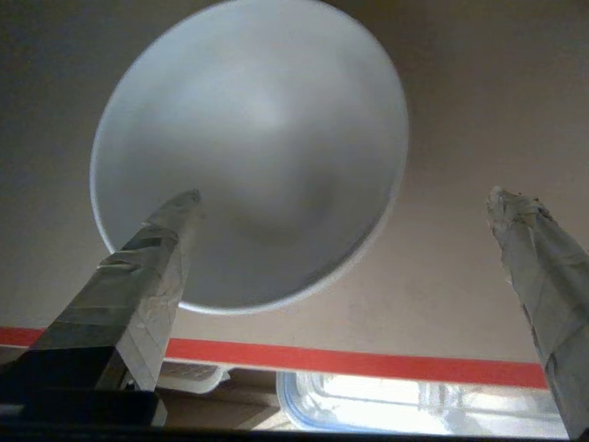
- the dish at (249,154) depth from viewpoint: 0.190 m
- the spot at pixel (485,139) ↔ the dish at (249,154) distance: 0.111 m
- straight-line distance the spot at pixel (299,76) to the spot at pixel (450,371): 0.140 m
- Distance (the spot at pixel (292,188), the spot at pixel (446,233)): 0.075 m
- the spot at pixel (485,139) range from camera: 0.177 m
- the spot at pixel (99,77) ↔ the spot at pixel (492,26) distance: 0.223 m
